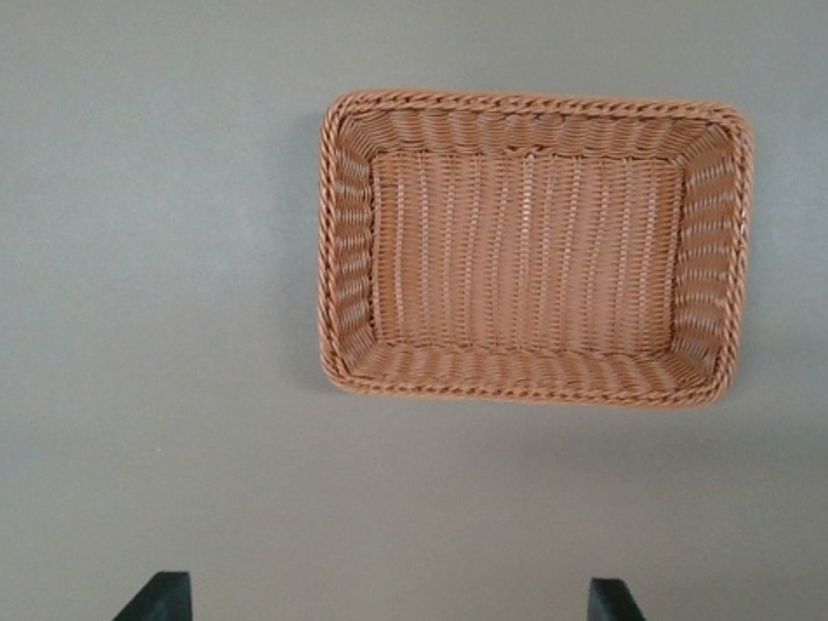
### What's the actual width across the woven brown basket? Tell me briefly.
The estimated width of the woven brown basket is 24.3cm.

### Can u tell how long the woven brown basket is
Tell me briefly.
Based on the photo, the length of the woven brown basket is estimated at 34.1cm.

### What's the depth to the woven brown basket? Tell me briefly.
The woven brown basket lies at roughly 60.3cm from the camera.

